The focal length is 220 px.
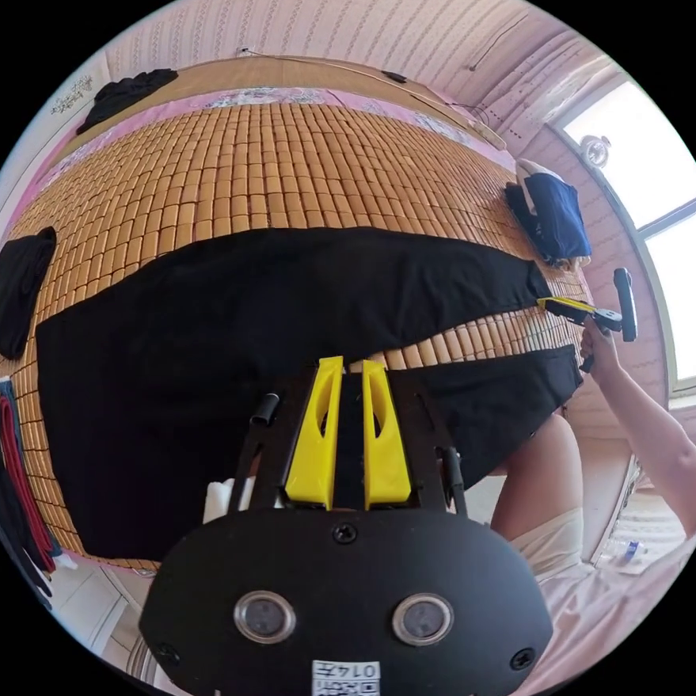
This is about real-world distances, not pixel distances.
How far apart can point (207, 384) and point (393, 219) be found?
1.284 feet

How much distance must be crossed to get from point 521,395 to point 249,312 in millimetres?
472

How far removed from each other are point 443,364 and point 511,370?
166 mm

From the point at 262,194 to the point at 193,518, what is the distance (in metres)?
0.46

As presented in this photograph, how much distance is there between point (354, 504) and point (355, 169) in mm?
571

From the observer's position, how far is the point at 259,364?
0.24m

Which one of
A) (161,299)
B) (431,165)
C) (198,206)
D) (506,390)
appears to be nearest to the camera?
(161,299)

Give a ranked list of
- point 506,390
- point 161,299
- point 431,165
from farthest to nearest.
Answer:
point 431,165 > point 506,390 > point 161,299

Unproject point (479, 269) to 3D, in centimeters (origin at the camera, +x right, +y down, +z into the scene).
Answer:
(26.0, -15.9, 38.5)

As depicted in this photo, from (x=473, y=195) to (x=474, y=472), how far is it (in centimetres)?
69.3

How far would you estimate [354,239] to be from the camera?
0.31m

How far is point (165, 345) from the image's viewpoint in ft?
0.69

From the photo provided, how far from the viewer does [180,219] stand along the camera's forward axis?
249 millimetres

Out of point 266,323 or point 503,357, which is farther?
point 503,357

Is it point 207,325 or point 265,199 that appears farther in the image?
point 265,199

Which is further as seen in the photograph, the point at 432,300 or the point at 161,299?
the point at 432,300

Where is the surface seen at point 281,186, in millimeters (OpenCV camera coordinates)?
(-114, -276, 316)

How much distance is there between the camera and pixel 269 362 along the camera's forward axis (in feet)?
0.79

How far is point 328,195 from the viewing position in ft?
1.11

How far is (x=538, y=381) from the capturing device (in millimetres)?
355

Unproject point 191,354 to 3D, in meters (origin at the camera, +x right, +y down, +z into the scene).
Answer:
(-0.175, 0.005, 0.214)

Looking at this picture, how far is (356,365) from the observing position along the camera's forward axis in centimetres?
27.5

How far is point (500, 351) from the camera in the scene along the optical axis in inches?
14.37
